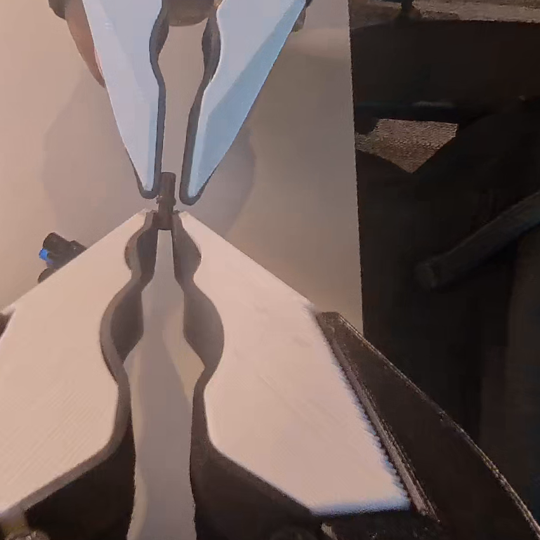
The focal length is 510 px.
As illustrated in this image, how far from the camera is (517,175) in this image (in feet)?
0.788

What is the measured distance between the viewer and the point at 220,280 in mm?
106

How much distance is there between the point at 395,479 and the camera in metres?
0.072

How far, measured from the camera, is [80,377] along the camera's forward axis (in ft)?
0.256

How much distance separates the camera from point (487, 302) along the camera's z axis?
20.0cm

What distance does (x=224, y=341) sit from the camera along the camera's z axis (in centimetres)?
9.1
